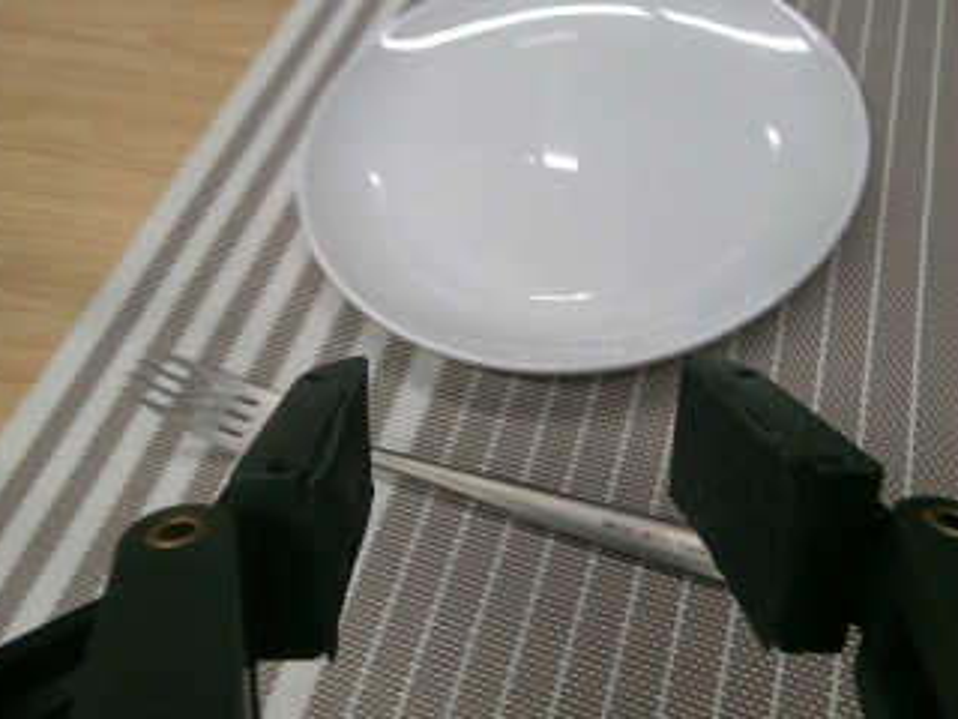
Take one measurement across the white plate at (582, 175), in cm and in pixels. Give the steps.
True size ~ 19.0 cm
Edges: (300, 187), (860, 187)
Size in the image = 860 - 300 = 560 px
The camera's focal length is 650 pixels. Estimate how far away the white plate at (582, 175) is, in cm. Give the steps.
Distance from the camera = focal length * true size / size in the image = 650 * 19.0 / 560 = 22.1 cm
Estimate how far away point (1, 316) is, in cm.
26.4
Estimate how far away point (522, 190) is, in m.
0.246
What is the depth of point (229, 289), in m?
0.250
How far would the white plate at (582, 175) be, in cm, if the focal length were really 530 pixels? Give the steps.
Distance from the camera = focal length * true size / size in the image = 530 * 19.0 / 560 = 18.0 cm
